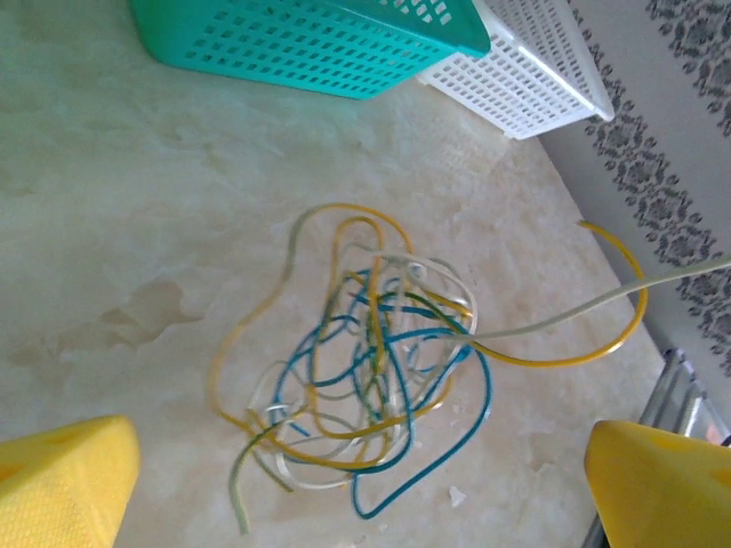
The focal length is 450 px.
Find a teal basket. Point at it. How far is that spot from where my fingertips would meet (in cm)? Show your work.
Where the fingertips would meet: at (361, 441), depth ≈ 9.4 cm
Teal basket: at (346, 48), depth ≈ 29.4 cm
Ahead = object depth - fingertip depth = 29.4 - 9.4 = 20.0 cm
Right of the fingertips ≈ -0.8 cm
Down from the fingertips ≈ -18.5 cm
Straight-line distance = √(ahead² + right² + down²) = √(20.0² + (-0.8)² + (-18.5)²) = 27.3 cm
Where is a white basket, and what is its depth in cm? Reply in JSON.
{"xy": [537, 85], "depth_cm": 44.8}
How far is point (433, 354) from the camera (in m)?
0.324
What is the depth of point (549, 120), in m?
0.514
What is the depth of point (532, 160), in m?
0.588
